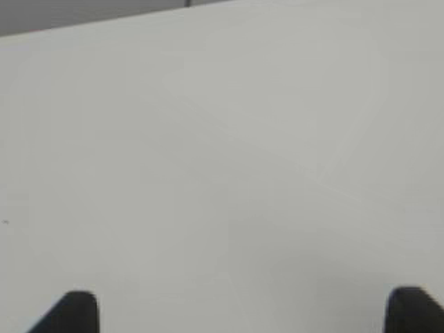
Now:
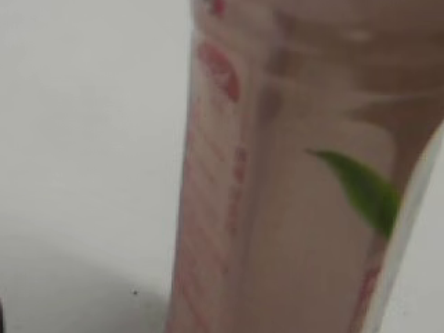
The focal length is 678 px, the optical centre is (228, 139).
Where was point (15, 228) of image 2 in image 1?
[351, 272]
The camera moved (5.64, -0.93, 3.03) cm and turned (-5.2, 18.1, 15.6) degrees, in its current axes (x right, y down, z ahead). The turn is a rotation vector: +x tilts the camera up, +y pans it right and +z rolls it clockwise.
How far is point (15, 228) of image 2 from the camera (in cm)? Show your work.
In image 1: (351, 272)
Lens distortion: small
With the camera's turn undone = (351, 272) rotated by (5.2, -18.1, -15.6) degrees = (159, 200)
Parallax in x = 159 − 15 = 144 px
Pixels from centre = 159 − 228 = -69 px
Depth = (focal length × move right − pixels from centre × move ahead) / parallax = (678 × 5.64 − (-69) × 3.03) / 144 = (3823.92 − (-209.07)) / 144 = 4032.99 / 144 = 28.0 cm
